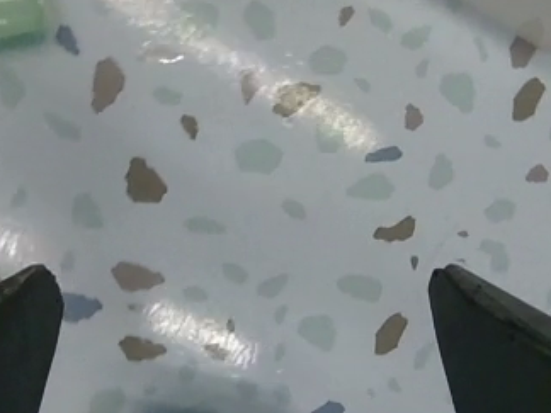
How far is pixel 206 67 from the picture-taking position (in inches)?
10.18

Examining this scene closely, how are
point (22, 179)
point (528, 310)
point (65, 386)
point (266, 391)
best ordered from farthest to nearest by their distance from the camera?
1. point (266, 391)
2. point (65, 386)
3. point (22, 179)
4. point (528, 310)

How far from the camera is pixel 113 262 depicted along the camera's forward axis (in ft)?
0.87

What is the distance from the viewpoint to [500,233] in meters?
0.30

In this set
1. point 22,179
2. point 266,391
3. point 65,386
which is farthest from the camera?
point 266,391

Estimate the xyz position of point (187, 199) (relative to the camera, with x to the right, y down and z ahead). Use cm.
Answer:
(-3.5, -0.3, 26.8)

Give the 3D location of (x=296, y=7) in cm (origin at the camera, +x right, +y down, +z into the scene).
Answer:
(0.8, -7.8, 26.3)

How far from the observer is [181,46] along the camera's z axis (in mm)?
255

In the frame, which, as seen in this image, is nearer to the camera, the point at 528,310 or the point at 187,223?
the point at 528,310

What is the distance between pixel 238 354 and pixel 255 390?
19mm

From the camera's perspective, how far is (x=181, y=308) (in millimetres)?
276

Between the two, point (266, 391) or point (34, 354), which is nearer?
point (34, 354)

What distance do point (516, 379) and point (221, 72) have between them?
0.19 metres

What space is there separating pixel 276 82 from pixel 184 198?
59 millimetres

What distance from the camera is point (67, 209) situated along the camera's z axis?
0.843 ft

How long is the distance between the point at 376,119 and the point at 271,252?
7.0 centimetres

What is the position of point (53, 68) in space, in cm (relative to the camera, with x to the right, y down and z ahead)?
(-8.3, -5.1, 24.5)

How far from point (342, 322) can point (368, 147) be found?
77 mm

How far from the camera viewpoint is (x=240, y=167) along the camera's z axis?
270 millimetres

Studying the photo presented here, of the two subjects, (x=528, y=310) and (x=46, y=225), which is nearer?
(x=528, y=310)

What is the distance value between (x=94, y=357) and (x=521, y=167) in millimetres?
202

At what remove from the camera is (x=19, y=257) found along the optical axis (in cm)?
25.6

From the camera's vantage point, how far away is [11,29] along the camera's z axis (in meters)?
0.23
